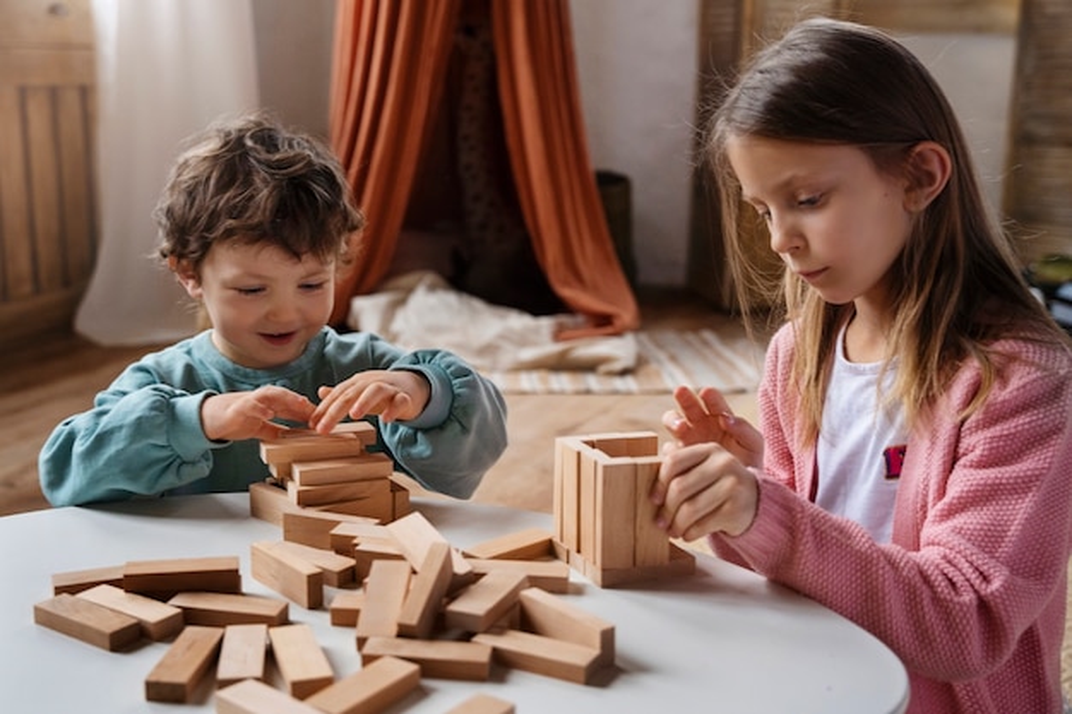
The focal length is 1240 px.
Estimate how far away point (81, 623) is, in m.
0.837
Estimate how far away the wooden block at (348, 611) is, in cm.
85.4
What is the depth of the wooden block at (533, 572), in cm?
91.1
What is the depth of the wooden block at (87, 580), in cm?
90.8
